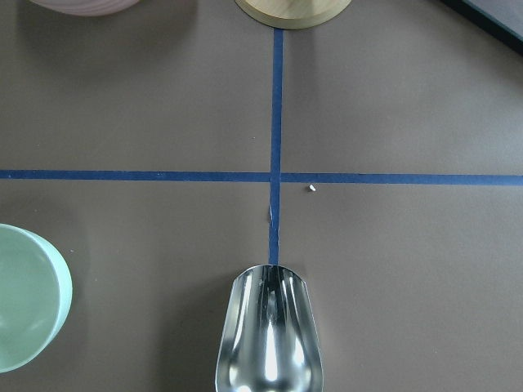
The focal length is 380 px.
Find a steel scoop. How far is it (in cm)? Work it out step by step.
Pixel: (270, 347)
Opposite edges: (224, 328), (315, 328)
Size in pixels = 315 − 224 = 91 px
Real size ≈ 8.6 cm
Depth = focal length × real size ÷ size in pixels = 380 × 8.6 ÷ 91 = 35.9 cm
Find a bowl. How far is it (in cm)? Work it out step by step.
Pixel: (35, 277)
Opposite edges: (35, 234), (35, 356)
Size in pixels = 356 − 234 = 122 px
Real size ≈ 11.8 cm
Depth = focal length × real size ÷ size in pixels = 380 × 11.8 ÷ 122 = 36.8 cm
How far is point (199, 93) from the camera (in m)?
0.400
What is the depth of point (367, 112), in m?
0.387
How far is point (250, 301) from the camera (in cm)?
36.6
